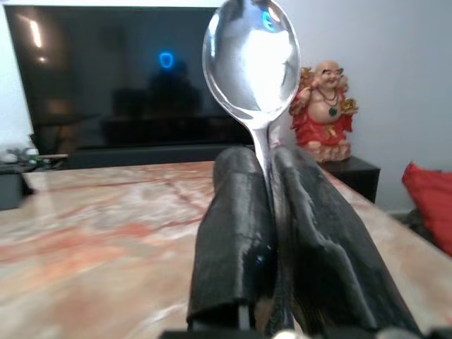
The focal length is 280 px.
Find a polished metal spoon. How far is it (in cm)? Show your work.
Pixel: (251, 59)
Endpoints: (213, 94), (294, 94)
Size in the image = 294 - 213 = 81 px
Actual size ≈ 3.2 cm
Distance = focal length × actual size / size in the image = 280 × 3.2 / 81 = 11.1 cm
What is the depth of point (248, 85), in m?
0.11
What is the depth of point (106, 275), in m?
0.35
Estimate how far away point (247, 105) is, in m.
0.11
